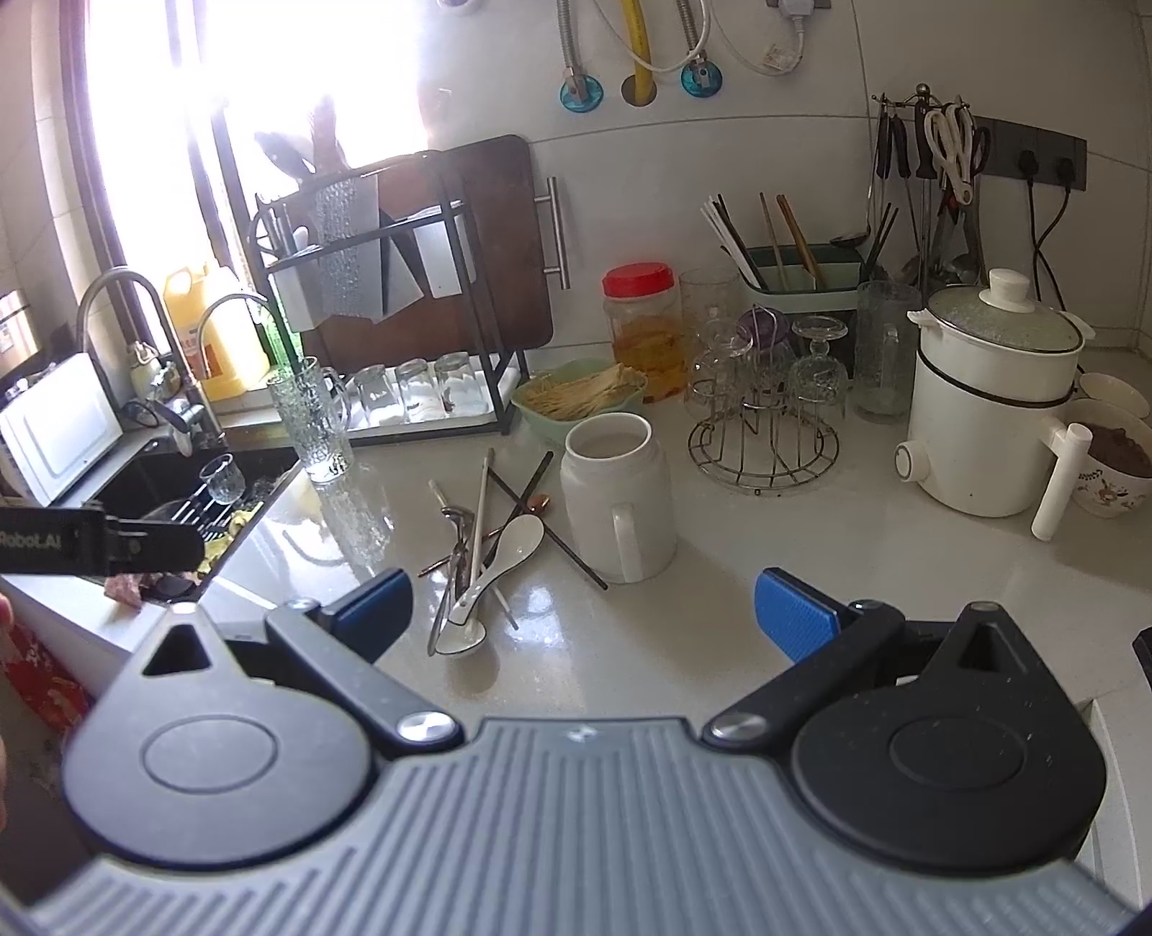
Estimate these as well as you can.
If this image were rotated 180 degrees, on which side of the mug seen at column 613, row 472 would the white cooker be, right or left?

left

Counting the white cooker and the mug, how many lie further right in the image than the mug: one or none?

one

